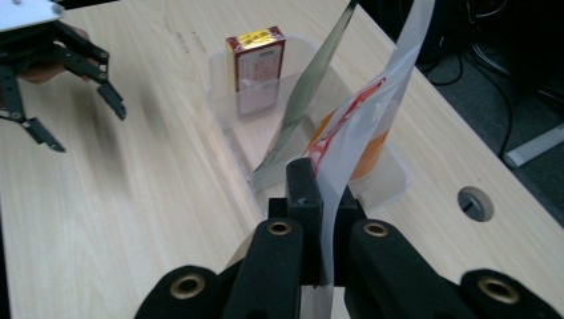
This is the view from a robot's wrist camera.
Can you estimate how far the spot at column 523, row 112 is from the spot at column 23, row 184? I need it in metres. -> 1.871 m
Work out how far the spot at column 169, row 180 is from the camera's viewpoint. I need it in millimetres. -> 352 mm
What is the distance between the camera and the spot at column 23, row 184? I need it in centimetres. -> 33.3 cm
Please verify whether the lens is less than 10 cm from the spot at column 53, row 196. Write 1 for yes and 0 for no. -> 0
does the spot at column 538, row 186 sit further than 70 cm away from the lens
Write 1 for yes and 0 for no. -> 1
